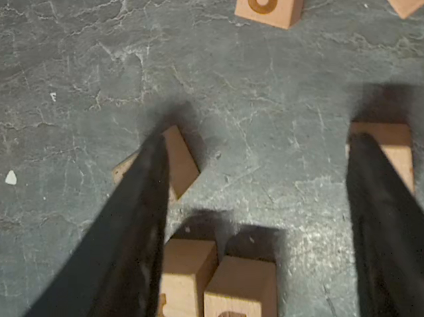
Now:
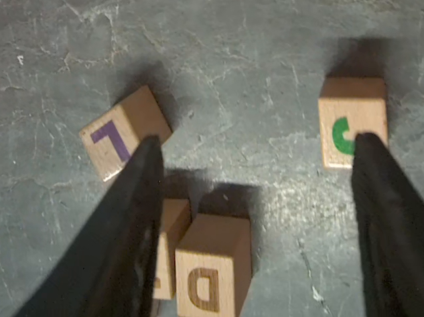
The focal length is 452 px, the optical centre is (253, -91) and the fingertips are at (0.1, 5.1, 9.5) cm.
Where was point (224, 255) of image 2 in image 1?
[252, 299]
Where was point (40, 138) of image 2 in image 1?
[70, 174]
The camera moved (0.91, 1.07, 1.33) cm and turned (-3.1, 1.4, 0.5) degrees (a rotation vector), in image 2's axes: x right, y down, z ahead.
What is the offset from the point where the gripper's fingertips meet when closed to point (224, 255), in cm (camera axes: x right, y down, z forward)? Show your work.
In image 1: (252, 299)
Lens distortion: small
Corrected for the turn = (252, 299) rotated by (3.1, -1.4, -0.5) degrees = (244, 258)
Shift in x = 244 - 224 = 20 px
Pixels from centre = 244 - 253 = -9 px
Depth = (focal length * move right - pixels from centre * move ahead) / shift = (452 * 0.91 - (-9) * 1.33) / 20 = (411.32 - (-11.97)) / 20 = 423.29 / 20 = 21.2 cm
Right of the camera ≈ -1.4 cm
Down from the camera ≈ 15.2 cm
From the fingertips = (right, down, depth) - fingertips = (-1.4, 15.2, 21.2) - (0.1, 5.1, 9.5) = (-1.5, 10.1, 11.7) cm
Between the fingers? no
